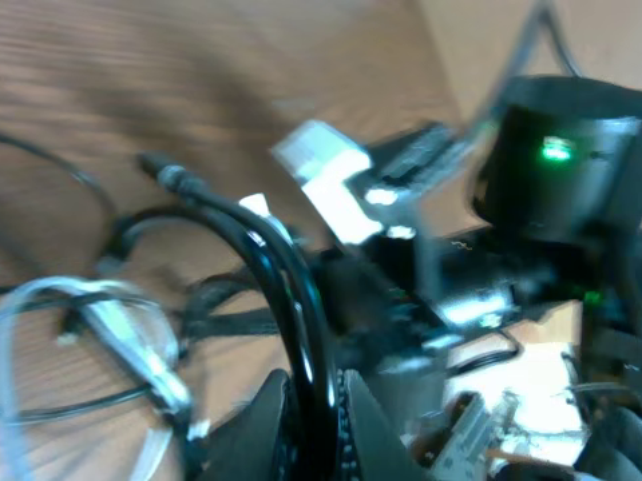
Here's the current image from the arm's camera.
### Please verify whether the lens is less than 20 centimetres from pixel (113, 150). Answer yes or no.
no

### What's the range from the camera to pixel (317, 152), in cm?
Pixel (317, 152) sits about 16.0 centimetres away.

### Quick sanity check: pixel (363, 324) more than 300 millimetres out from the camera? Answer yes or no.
no

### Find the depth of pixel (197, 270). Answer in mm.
353 millimetres from the camera.

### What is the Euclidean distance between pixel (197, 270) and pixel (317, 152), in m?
That's roughly 0.224 metres.

